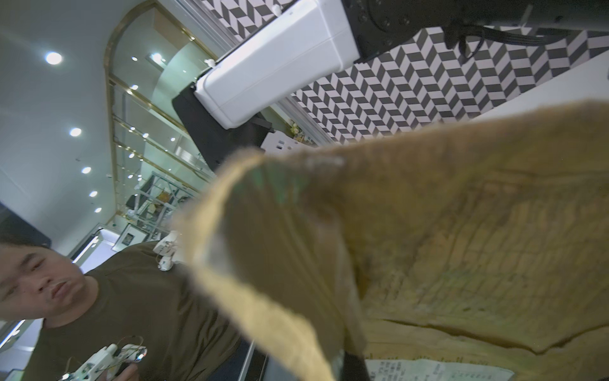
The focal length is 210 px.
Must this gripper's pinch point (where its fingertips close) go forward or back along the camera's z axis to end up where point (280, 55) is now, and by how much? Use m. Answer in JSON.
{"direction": "forward", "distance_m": 0.093}

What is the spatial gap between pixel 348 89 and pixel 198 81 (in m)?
0.386

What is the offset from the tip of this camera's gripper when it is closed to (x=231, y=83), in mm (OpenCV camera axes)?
(-88, -158, 116)

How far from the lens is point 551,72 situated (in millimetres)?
383

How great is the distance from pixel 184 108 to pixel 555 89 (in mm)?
576

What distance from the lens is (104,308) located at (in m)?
0.658

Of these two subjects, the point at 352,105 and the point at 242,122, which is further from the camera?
the point at 352,105

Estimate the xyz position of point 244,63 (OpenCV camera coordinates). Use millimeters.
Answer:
(-70, -118, 198)

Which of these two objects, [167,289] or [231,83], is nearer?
[231,83]

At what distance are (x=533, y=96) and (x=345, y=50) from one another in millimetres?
433

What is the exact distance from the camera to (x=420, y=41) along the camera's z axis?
40.9 cm

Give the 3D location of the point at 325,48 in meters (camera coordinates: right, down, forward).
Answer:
(0.006, -0.115, 0.174)

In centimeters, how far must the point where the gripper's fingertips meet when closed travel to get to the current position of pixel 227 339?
82.3

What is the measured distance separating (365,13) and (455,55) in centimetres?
36.7

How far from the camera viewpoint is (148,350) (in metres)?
0.649

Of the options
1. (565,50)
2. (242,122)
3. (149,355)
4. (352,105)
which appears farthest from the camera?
(149,355)

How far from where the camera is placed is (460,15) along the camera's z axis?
0.535 ft

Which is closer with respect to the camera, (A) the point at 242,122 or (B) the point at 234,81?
(B) the point at 234,81

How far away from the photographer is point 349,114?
57.6 cm

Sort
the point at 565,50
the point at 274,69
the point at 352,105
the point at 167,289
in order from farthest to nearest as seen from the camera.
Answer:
the point at 167,289, the point at 352,105, the point at 565,50, the point at 274,69

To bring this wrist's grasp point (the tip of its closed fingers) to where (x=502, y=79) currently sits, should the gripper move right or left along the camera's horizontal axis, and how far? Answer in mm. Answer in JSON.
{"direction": "right", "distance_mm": 358}

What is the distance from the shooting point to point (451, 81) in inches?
17.49

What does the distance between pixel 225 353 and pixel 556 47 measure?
1.084 meters

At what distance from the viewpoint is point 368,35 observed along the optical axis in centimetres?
16.4

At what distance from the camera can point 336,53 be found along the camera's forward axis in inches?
6.86

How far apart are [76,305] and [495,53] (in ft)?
3.870

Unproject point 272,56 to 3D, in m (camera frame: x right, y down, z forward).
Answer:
(-0.041, -0.119, 0.191)
